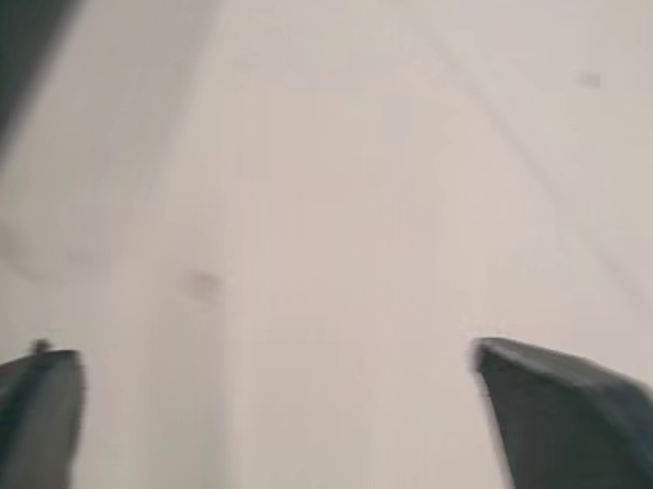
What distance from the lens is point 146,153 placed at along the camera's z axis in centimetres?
18.7

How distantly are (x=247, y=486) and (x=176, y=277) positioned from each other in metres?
0.054

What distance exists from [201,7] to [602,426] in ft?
0.631

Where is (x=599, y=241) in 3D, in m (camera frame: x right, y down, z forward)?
(0.092, 0.000, 0.250)

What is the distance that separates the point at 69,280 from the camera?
0.158 m

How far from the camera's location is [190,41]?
215 millimetres

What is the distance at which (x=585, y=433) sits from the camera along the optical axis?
0.075 m

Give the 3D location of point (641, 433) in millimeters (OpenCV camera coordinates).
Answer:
(30, 18, 69)

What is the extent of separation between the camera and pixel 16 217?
160 mm

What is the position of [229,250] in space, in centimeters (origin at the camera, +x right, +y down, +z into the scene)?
(-2.6, 0.2, 18.2)

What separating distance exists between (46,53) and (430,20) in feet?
0.491

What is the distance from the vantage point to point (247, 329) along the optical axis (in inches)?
6.75

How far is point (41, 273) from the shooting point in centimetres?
15.6

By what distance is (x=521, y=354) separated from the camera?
0.300 feet

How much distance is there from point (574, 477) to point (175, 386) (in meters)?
0.100

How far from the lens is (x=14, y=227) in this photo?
159 millimetres

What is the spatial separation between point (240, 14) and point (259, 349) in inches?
4.70
